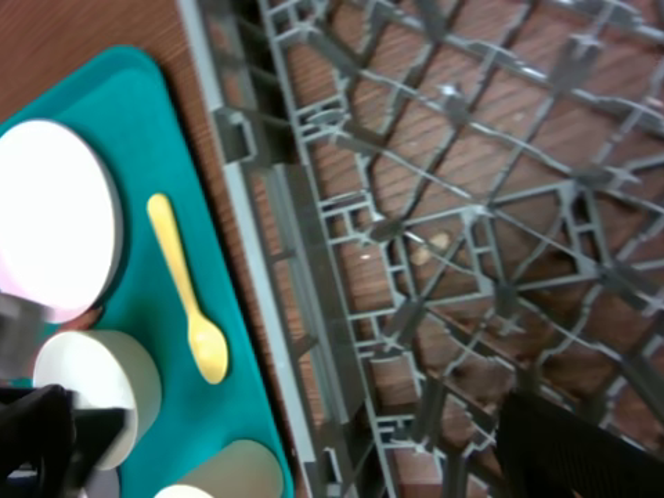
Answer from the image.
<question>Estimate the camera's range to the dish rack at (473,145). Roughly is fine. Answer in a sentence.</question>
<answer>Its depth is about 0.27 meters.</answer>
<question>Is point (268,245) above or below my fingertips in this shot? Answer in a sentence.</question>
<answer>In the shot, point (268,245) is above the fingertips.</answer>
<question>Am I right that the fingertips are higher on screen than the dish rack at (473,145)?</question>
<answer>No.</answer>
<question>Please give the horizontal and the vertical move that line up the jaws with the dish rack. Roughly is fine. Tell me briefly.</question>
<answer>Just 0.11 meters right and 0.01 meters up.</answer>
